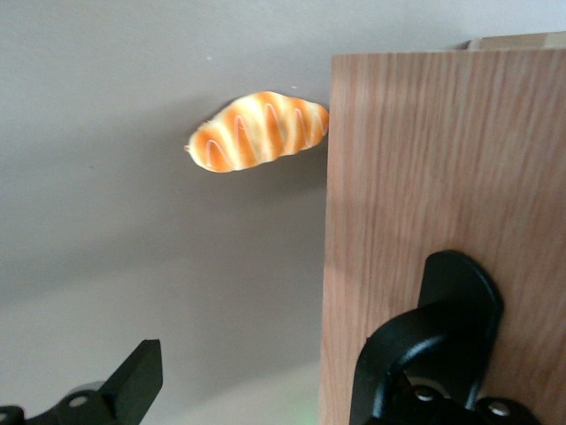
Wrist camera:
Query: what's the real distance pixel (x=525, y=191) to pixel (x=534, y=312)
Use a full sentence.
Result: From pixel (x=525, y=191) to pixel (x=534, y=312) it is 3.5 cm.
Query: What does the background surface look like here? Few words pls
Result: Plain light grey surface
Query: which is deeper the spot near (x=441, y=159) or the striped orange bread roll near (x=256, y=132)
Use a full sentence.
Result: Comparing the spot near (x=441, y=159) with the striped orange bread roll near (x=256, y=132), the object at greater depth is the striped orange bread roll.
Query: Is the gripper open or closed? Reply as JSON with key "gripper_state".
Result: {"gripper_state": "open"}
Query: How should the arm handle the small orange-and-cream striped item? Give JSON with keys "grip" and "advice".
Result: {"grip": "gentle", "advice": "Grasp across its narrow sides with light force so it doesn't get squashed, and keep clear of the wooden piece beside it."}
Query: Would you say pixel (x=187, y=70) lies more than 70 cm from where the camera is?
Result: Nope
